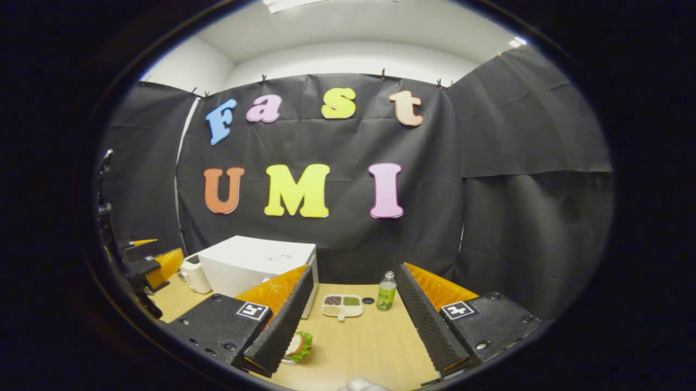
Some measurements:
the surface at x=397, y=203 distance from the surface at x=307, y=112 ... 30.3 in
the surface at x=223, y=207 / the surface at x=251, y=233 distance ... 10.7 in
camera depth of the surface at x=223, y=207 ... 34.0 in
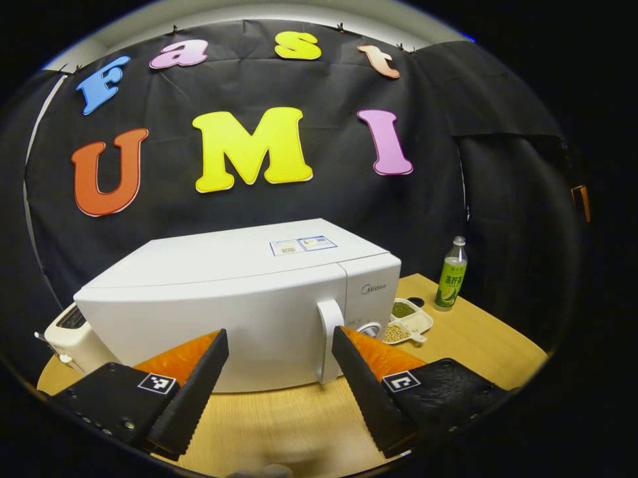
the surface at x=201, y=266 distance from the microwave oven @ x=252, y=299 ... 3.4 in
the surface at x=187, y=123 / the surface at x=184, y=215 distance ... 12.3 in
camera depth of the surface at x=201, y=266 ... 8.2 in
